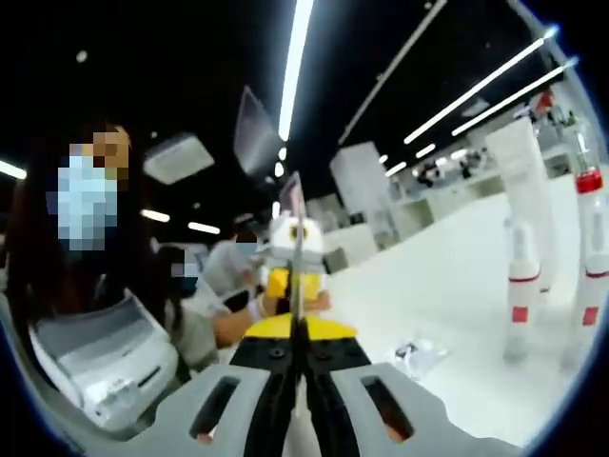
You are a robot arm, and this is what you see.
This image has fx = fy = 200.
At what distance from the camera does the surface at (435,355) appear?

143 millimetres

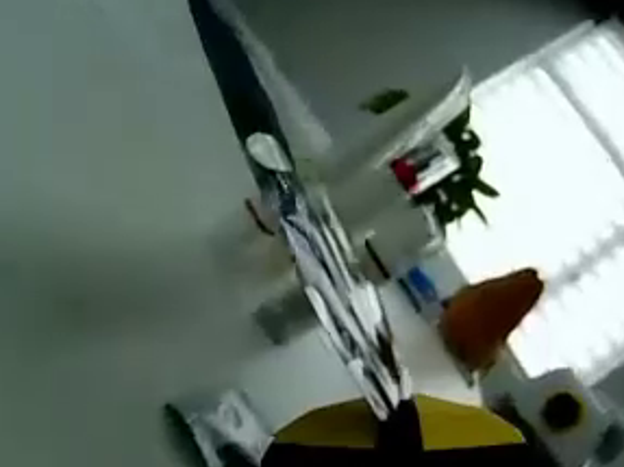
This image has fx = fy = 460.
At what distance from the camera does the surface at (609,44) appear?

2176 millimetres

